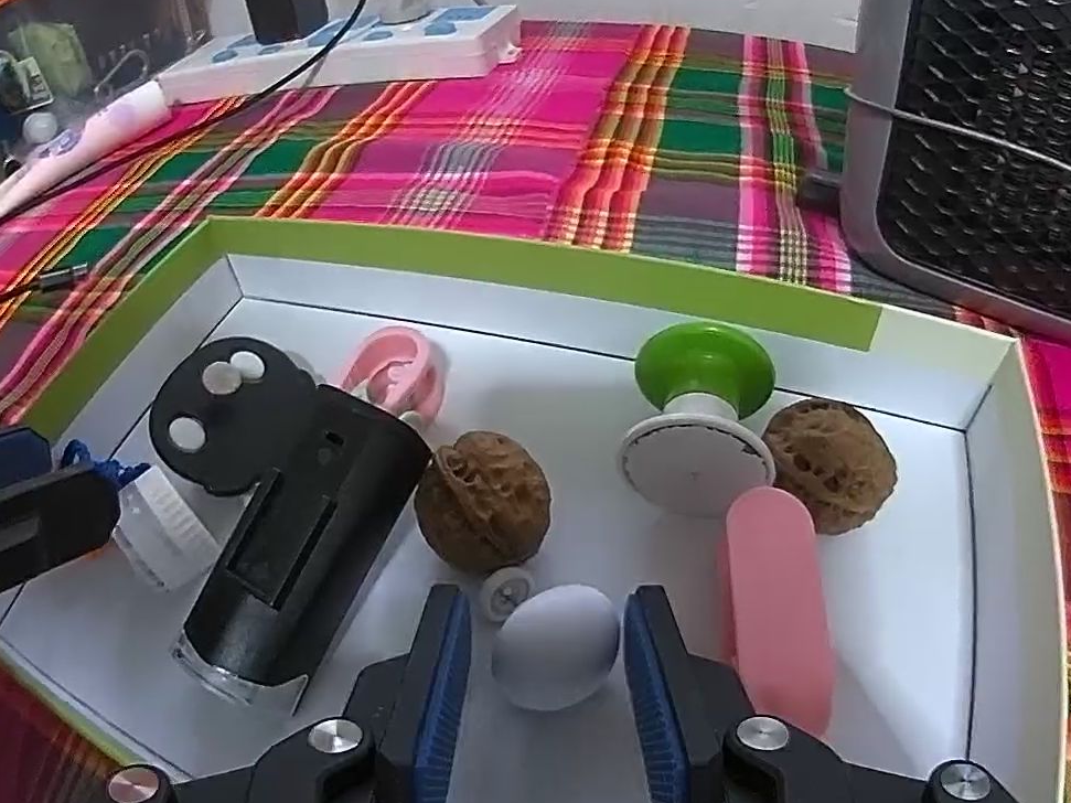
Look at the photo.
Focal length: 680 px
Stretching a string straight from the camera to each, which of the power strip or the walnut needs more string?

The power strip

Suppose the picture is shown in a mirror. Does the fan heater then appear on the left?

Yes

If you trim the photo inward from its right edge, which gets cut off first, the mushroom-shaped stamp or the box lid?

The box lid

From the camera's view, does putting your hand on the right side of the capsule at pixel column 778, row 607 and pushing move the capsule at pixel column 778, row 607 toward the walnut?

Yes

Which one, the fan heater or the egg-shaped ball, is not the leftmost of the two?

The fan heater

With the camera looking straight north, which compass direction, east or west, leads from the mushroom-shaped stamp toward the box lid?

East

